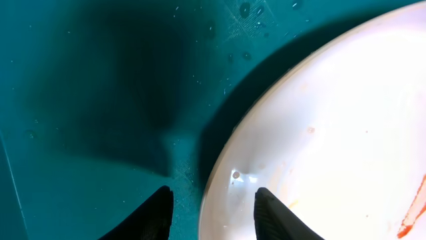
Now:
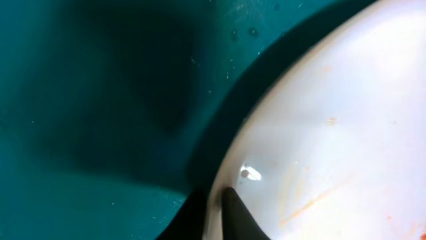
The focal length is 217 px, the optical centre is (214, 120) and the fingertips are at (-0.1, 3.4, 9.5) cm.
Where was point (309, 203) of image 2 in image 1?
[294, 202]
